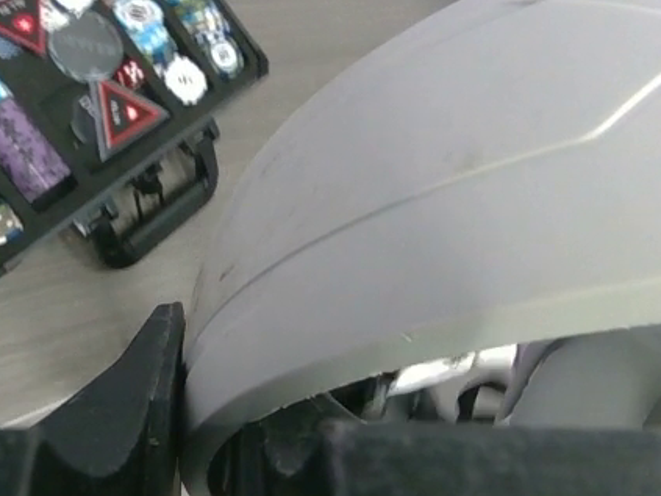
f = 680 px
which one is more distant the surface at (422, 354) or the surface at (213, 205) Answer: The surface at (213, 205).
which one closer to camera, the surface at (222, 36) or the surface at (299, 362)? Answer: The surface at (299, 362).
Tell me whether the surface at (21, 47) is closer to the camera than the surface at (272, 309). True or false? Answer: False.
